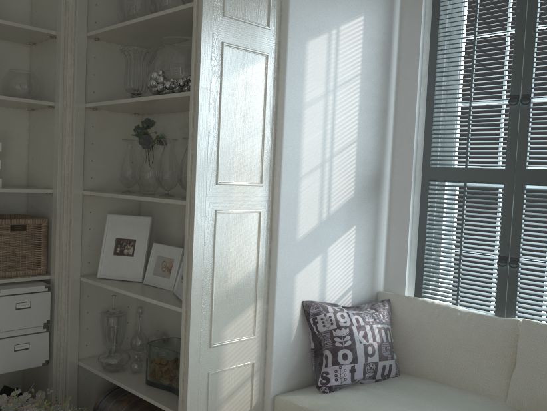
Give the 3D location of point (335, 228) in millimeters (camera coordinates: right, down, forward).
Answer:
(274, 102, 2629)

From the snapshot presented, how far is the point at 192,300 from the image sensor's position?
211 cm

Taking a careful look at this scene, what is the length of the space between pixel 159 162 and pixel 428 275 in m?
1.34

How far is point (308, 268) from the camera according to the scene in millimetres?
2514

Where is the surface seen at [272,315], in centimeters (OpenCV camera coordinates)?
(0, 44, 238)

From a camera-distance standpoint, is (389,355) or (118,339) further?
(118,339)

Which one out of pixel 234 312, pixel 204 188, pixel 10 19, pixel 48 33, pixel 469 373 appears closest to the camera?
pixel 204 188

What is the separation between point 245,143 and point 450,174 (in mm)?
1006

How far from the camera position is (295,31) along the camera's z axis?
7.75ft

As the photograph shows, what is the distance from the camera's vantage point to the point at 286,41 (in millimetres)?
2335

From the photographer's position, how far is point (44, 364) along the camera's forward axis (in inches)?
107

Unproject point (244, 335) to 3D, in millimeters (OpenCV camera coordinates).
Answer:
(-113, 511, 2319)

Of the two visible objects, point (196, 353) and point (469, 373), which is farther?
point (469, 373)

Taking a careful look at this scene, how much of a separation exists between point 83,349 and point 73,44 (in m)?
1.45

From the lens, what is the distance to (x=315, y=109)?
248 centimetres

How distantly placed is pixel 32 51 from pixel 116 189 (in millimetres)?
828

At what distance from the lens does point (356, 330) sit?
2.51 m

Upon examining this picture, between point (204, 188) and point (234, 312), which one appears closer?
point (204, 188)

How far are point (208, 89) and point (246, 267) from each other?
695 mm

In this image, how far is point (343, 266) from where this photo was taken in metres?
2.69

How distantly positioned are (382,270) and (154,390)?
122 cm

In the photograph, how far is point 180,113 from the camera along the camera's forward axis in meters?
2.78

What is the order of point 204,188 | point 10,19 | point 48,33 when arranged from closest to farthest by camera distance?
point 204,188 < point 48,33 < point 10,19
